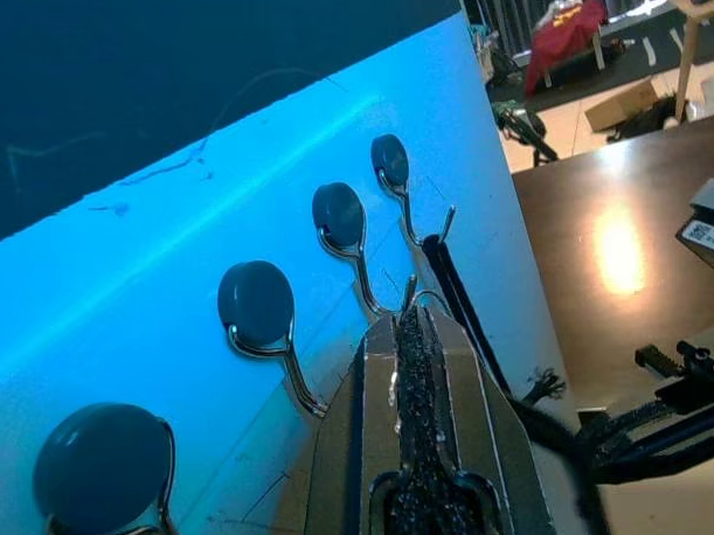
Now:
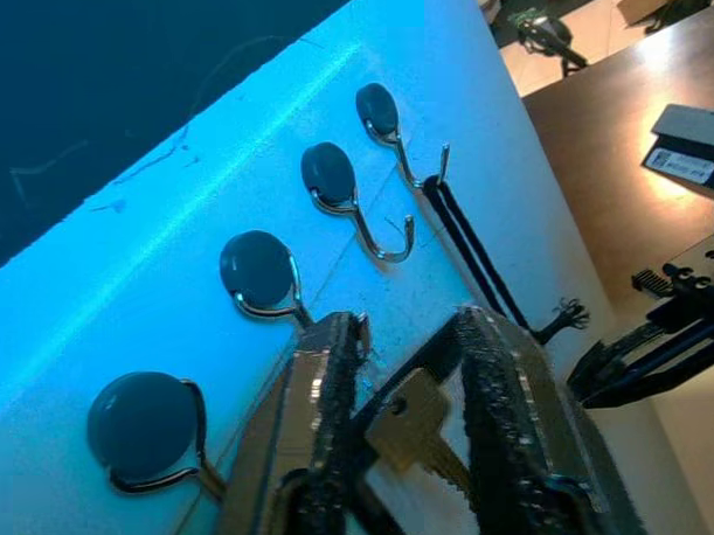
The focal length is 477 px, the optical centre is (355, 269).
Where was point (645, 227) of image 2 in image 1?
[605, 315]
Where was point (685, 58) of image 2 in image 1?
[645, 168]
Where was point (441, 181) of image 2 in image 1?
[441, 241]
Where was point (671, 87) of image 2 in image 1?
[632, 191]
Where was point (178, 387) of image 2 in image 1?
moved
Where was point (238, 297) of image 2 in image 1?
moved
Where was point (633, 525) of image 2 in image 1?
on the gripper
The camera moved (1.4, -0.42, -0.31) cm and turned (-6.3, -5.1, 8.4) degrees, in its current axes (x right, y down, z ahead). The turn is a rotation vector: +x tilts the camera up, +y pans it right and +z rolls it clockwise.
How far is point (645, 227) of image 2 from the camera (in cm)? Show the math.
In image 1: (605, 315)
Lens distortion: small
Corrected for the turn = (605, 315) rotated by (6.3, 5.1, -8.4) degrees = (662, 221)
Shift in x = 662 - 645 = 17 px
Pixels from centre = 662 - 355 = 307 px
Depth = (focal length × move right - pixels from centre × move ahead) / shift = (477 × 1.4 - 307 × (-0.31)) / 17 = (667.8 - (-95.17)) / 17 = 762.97 / 17 = 44.9 cm
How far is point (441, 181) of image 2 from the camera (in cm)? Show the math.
In image 1: (441, 241)
Lens distortion: small
Corrected for the turn = (441, 241) rotated by (6.3, 5.1, -8.4) degrees = (478, 171)
Shift in x = 478 - 441 = 37 px
Pixels from centre = 478 - 355 = 123 px
Depth = (focal length × move right - pixels from centre × move ahead) / shift = (477 × 1.4 - 123 × (-0.31)) / 37 = (667.8 - (-38.13)) / 37 = 705.93 / 37 = 19.1 cm
